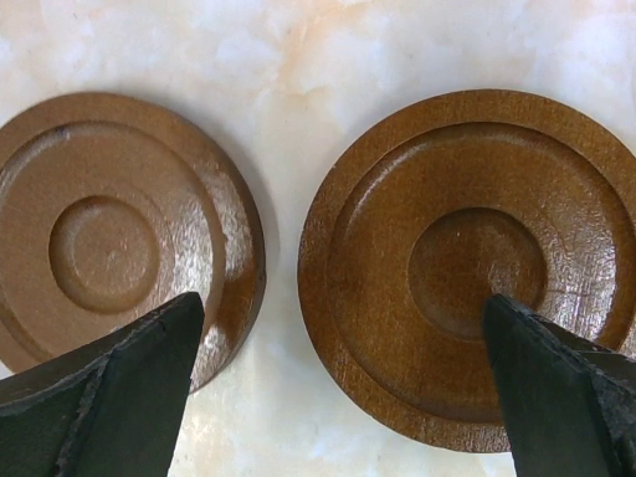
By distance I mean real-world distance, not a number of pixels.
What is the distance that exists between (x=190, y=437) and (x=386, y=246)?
102 mm

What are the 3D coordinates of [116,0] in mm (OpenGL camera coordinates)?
(-68, 80, -166)

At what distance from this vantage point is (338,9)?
0.153 meters

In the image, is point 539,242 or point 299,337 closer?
point 539,242

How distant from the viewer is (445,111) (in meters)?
0.139

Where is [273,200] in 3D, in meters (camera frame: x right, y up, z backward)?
(-0.014, 0.013, -0.163)

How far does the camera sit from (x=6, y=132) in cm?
16.6

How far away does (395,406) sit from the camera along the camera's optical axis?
0.151m

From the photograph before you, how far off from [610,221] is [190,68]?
13.9 cm

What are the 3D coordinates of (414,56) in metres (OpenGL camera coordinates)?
(0.030, 0.056, -0.150)

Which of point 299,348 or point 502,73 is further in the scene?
point 299,348

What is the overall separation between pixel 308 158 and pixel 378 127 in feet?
0.089

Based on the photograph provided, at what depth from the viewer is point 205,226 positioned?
0.159 meters

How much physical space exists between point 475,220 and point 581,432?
72mm

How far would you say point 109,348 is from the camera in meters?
0.102

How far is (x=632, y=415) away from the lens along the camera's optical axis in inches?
2.74

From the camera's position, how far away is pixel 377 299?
0.150 m

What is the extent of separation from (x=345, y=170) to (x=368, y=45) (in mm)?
41

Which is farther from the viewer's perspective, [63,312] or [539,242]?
[63,312]

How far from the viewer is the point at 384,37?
15.1 centimetres

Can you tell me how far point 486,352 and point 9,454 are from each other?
0.123 m
